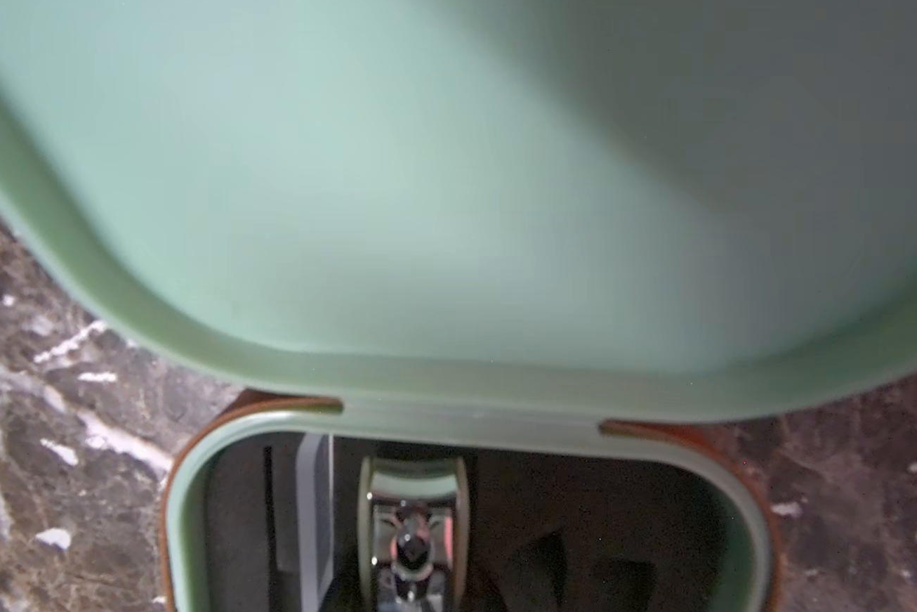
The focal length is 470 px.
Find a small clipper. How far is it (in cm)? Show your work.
Position in the image: (413, 503)
Edge pixels: (364, 598), (461, 598)
Apparent size = 461 - 364 = 97 px
Real size: about 1.8 cm
Distance from the camera = focal length * real size / apparent size = 470 * 1.8 / 97 = 8.7 cm
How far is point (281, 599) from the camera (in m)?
0.103
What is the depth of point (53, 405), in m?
0.102
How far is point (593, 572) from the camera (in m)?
0.098
